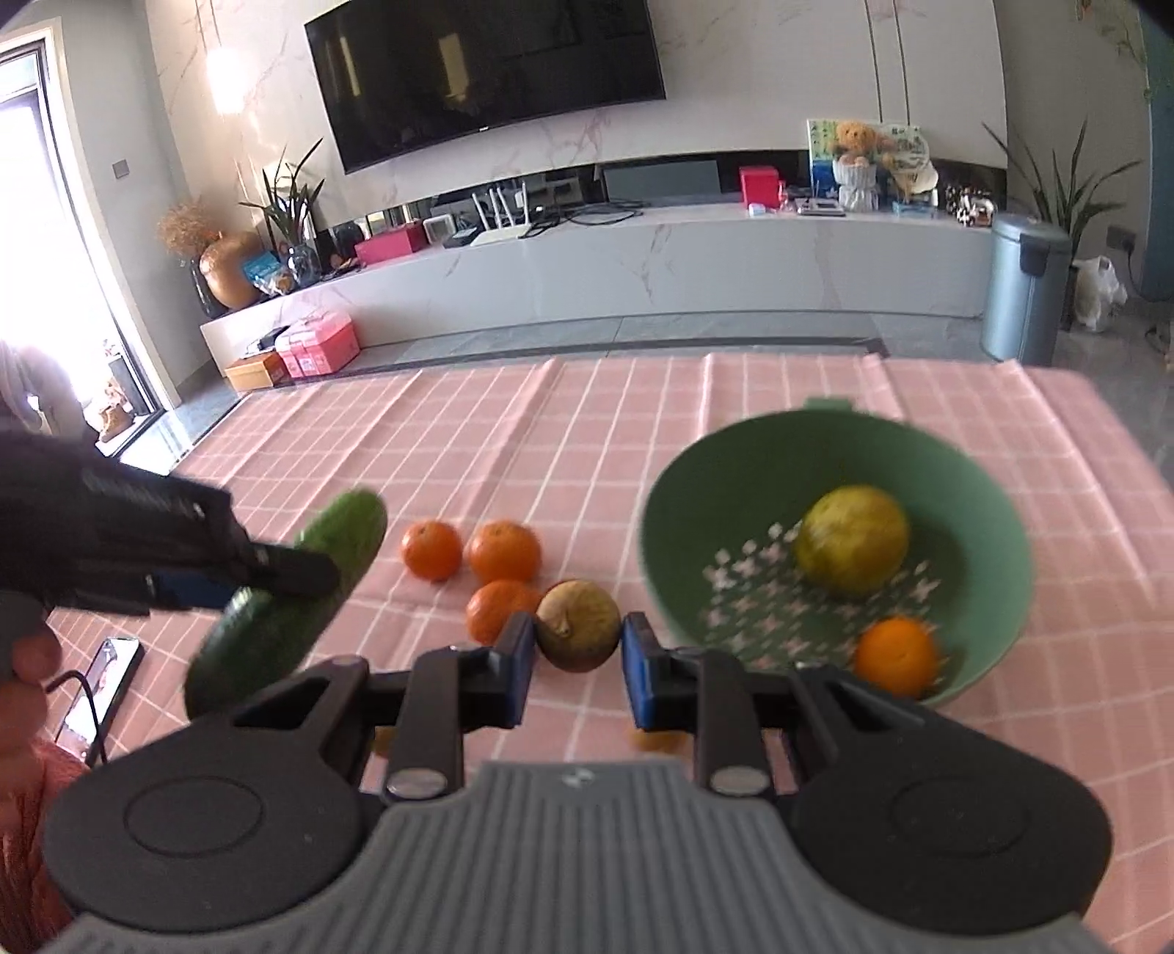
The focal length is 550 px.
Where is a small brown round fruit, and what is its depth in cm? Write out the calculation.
Location: (578, 624)
Edge pixels: (578, 580), (578, 672)
Apparent span = 672 − 580 = 92 px
Physical span ≈ 2.4 cm
Distance from the camera = focal length × physical span ÷ apparent span = 550 × 2.4 ÷ 92 = 14.3 cm
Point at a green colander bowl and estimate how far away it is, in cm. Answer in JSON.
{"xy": [984, 588], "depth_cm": 21.9}
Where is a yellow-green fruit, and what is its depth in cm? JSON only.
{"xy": [852, 540], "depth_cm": 25.1}
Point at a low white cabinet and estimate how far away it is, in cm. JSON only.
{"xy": [661, 265], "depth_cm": 155.0}
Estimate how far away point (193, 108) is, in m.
1.56
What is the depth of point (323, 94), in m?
1.44
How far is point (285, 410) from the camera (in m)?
0.66
